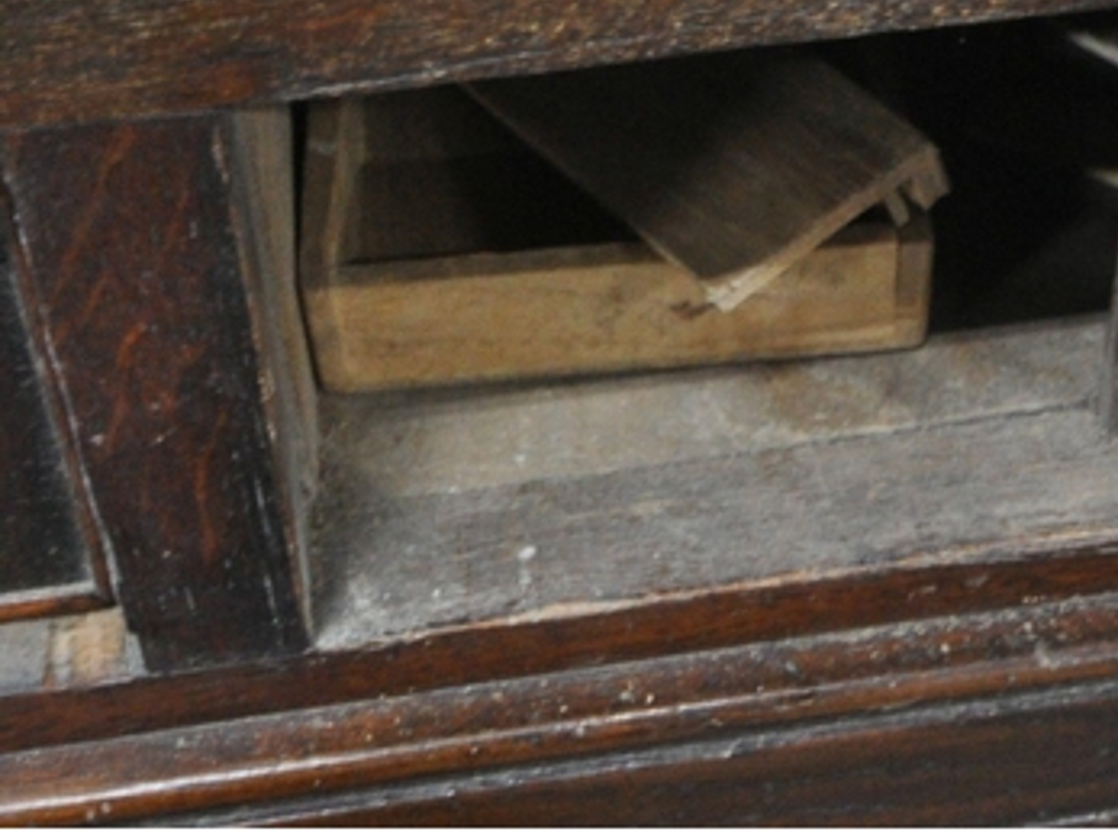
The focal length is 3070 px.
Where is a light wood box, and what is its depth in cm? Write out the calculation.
Pixel: (546, 265)
Opposite edges: (307, 227), (926, 323)
Size in pixels = √((926 − 307)² + (323 − 227)²) = 626 px
True size ≈ 21.0 cm
Distance from the camera = focal length × true size ÷ size in pixels = 3070 × 21.0 ÷ 626 = 103.0 cm
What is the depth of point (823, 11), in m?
0.857
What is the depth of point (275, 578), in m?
0.930
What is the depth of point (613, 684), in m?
0.981
